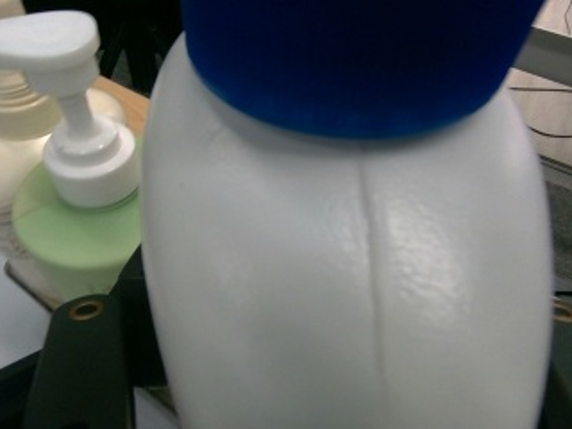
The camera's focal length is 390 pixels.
**Question:** Please verify whether the lens is less than 28 centimetres from the spot at pixel (61, 265).
**Answer:** Yep.

**Question:** Depth of the spot at pixel (34, 170) minus depth of the spot at pixel (83, 124)? Report lengths in centimetres. Roughly is fine.
**Answer:** 3 centimetres.

**Question:** So how far away from us is the spot at pixel (90, 208) in this picture? Report lengths in centimetres. Roughly is fine.
**Answer:** 15 centimetres.

**Question:** Depth of the spot at pixel (18, 118) from the viewer? Report lengths in centimetres. Roughly is fine.
**Answer:** 17 centimetres.

**Question:** What's the distance to the spot at pixel (40, 365) from the camera position? Report lengths in centimetres. Roughly is fine.
**Answer:** 6 centimetres.

